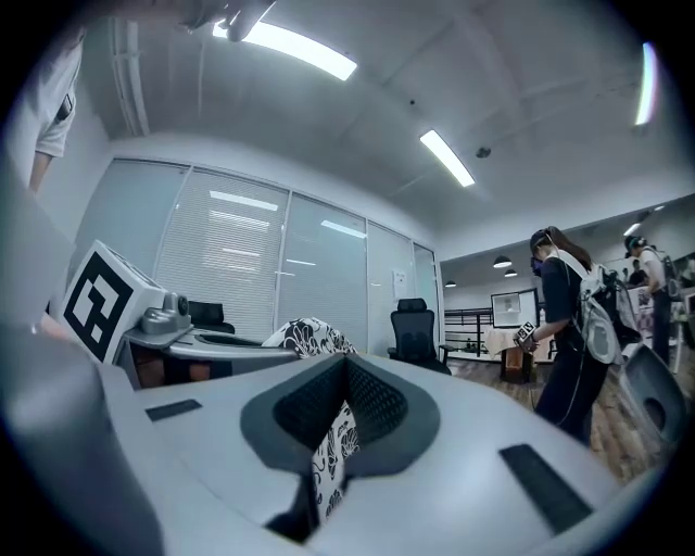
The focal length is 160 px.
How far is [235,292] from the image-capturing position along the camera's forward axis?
122.6 centimetres

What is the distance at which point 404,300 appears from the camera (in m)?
1.928

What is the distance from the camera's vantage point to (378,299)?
213.5 cm

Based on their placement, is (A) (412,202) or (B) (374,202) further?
(A) (412,202)

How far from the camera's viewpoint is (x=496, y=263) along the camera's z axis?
3368 millimetres

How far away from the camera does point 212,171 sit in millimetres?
1206

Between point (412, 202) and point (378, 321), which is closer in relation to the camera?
point (378, 321)

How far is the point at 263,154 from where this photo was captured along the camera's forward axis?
158.0cm

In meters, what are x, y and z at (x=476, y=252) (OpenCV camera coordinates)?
(2.538, -0.436, 2.744)

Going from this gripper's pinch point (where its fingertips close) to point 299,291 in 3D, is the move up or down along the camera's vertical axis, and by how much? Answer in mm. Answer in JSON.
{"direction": "down", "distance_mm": 114}

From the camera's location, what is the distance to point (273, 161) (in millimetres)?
1641

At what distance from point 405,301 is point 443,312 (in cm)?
184.6

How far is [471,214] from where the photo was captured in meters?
2.845

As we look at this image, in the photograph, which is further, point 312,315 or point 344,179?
point 344,179

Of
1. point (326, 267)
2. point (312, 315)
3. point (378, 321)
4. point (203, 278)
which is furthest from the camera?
point (378, 321)

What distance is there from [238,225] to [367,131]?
2.201m

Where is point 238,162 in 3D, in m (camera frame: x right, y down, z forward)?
(-1.214, -1.243, 1.398)

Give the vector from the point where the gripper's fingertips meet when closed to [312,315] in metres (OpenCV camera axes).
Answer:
(-0.350, 0.355, 1.470)

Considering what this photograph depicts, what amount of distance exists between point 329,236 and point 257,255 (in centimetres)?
83.0

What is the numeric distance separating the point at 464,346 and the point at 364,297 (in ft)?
9.655

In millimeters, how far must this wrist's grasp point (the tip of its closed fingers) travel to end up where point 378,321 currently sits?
2078

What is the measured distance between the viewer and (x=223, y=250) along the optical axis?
4.008 ft

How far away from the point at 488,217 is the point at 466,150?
4.462 ft

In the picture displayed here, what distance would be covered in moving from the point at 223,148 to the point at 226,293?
1652 millimetres

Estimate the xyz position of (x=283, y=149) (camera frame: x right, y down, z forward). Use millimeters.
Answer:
(-834, -1632, 1744)

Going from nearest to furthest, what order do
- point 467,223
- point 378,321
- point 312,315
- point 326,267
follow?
point 312,315 → point 326,267 → point 378,321 → point 467,223

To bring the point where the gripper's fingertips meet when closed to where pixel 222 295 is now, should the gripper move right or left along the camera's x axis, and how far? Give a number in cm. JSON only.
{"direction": "left", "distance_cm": 104.2}
